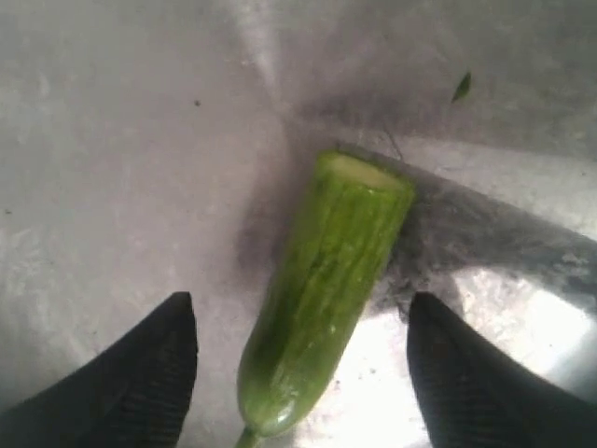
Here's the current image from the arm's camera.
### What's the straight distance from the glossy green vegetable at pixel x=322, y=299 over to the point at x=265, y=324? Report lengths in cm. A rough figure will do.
2 cm

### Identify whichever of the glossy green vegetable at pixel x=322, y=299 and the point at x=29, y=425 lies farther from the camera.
The glossy green vegetable at pixel x=322, y=299

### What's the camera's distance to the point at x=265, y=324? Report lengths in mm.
117 mm

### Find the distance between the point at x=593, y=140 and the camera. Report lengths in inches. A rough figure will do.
5 in

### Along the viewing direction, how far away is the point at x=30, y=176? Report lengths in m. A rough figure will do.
0.15 m

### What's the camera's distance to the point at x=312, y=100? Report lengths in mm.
128 mm

